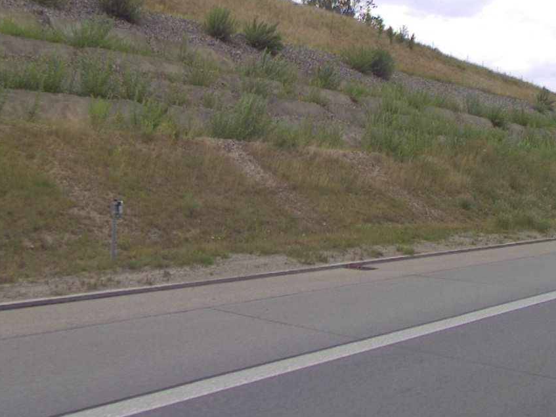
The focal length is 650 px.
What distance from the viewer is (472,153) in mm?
29822

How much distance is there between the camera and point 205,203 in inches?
568

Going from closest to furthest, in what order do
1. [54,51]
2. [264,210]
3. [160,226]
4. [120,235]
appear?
[120,235]
[160,226]
[264,210]
[54,51]

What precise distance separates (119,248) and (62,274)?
192 centimetres

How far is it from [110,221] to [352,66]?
37.4 meters

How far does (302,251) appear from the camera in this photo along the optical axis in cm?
1313

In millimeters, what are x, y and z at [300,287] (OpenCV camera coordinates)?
(335, 1152, 10045)

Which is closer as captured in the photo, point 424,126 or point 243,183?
point 243,183

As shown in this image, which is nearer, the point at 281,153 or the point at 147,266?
the point at 147,266

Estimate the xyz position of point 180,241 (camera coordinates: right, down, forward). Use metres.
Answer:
(-1.90, 0.62, 12.55)

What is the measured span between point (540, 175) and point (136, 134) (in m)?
20.1

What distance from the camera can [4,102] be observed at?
630 inches

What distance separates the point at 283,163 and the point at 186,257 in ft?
25.6

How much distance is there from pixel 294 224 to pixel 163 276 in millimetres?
5785

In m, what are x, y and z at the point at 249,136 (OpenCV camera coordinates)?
(-0.92, -2.22, 20.67)

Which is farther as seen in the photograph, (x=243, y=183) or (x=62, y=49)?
(x=62, y=49)

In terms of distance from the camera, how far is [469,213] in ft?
72.4

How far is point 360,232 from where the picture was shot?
639 inches

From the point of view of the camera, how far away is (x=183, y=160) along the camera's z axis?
16.3 m

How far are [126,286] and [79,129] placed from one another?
709cm

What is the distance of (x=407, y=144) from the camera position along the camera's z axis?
25137mm

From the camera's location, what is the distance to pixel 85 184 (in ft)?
43.0

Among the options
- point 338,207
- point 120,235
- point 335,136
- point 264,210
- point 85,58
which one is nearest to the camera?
point 120,235
